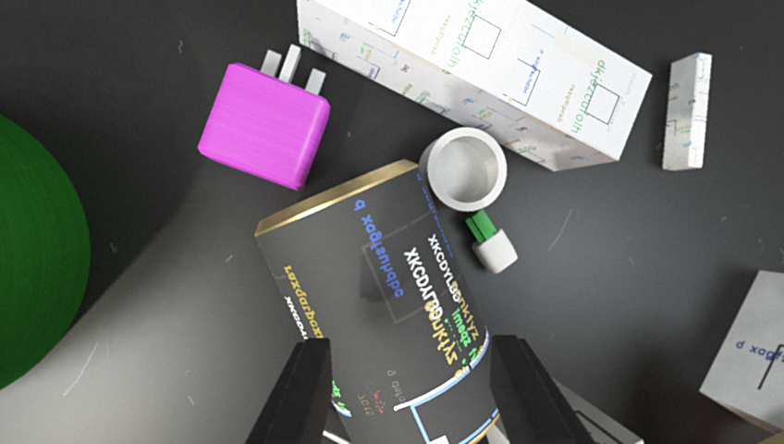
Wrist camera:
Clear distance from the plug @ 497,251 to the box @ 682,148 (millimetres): 111
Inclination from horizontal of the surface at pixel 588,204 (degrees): 0
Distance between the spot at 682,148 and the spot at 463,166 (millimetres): 131
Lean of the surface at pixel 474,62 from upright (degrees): 90
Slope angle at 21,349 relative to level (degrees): 89
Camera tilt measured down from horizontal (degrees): 79
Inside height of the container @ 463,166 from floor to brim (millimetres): 16
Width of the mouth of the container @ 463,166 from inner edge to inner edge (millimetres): 33
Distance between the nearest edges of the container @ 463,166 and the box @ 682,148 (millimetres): 112
